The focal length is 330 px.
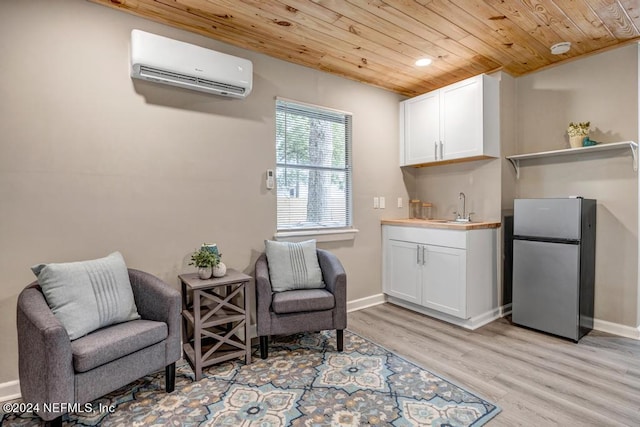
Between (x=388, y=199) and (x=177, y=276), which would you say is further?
(x=388, y=199)

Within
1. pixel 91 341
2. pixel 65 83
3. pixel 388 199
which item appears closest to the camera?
pixel 91 341

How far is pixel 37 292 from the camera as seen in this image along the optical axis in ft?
6.10

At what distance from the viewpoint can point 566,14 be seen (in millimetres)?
2422

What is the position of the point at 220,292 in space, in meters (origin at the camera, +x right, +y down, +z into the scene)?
(-0.82, 0.65, 2.74)

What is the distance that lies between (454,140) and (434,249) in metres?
1.17

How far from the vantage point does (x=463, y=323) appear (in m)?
3.17

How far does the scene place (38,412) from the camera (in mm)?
1606

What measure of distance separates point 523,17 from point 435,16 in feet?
2.19

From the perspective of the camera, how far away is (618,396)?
200 centimetres

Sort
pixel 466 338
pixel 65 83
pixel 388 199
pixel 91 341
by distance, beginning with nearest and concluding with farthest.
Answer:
pixel 91 341 → pixel 65 83 → pixel 466 338 → pixel 388 199

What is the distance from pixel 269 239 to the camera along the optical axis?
308cm

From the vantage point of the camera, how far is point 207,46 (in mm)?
2734

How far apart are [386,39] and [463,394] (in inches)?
107

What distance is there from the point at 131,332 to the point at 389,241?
2765 millimetres

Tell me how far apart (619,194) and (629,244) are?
0.45m

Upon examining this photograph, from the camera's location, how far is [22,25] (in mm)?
2049

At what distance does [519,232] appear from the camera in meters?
3.12

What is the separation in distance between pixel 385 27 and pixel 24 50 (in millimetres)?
2453

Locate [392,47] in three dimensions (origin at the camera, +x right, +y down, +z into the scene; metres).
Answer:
(0.64, -1.47, 2.93)

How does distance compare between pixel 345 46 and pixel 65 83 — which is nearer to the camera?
pixel 65 83

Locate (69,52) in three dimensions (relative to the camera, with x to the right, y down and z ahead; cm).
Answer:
(-166, -107, 219)
